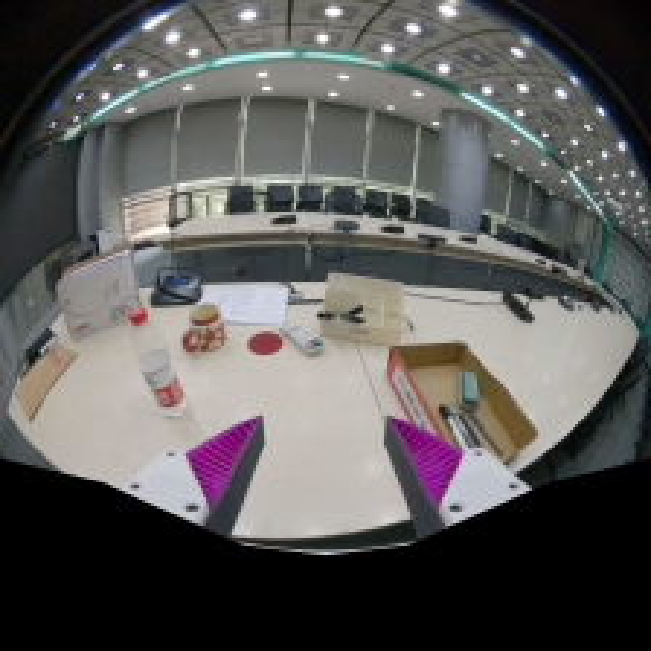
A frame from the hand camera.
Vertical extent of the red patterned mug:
0.09 m
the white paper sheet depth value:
0.78 m
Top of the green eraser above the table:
0.04 m
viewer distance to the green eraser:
0.48 m
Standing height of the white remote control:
0.03 m
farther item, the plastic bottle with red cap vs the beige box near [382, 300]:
the beige box
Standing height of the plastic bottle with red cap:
0.22 m
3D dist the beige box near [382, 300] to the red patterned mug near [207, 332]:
0.47 m
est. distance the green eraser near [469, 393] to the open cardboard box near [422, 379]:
0.12 m
